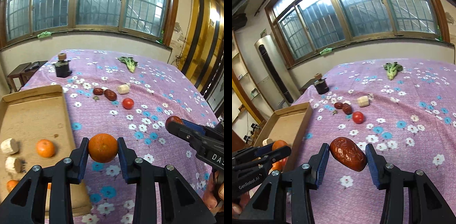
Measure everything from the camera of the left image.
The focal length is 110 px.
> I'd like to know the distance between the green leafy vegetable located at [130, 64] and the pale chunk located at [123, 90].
24.5cm
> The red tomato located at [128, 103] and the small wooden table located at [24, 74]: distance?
133.4cm
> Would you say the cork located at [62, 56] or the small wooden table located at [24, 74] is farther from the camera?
the small wooden table
